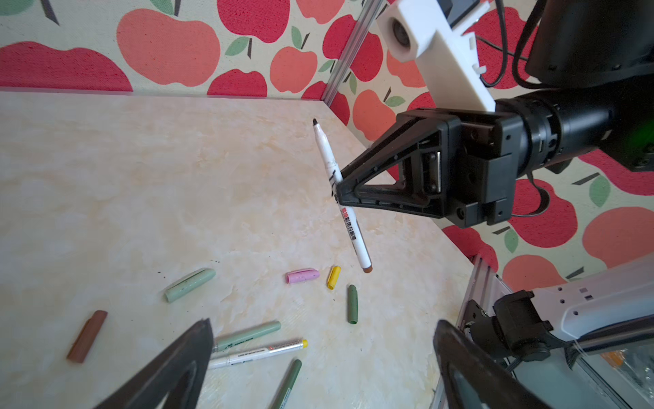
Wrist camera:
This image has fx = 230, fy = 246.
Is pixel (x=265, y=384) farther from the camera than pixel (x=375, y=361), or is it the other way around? pixel (x=375, y=361)
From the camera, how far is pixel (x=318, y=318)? 34.8 cm
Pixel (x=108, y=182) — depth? 32.2 cm
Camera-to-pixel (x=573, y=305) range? 33.5 cm
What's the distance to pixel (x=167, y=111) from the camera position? 45.4 cm
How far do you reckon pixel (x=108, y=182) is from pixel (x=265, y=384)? 32.9 cm
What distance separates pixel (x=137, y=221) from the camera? 30.9 cm
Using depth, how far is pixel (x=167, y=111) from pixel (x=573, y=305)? 75.2 cm
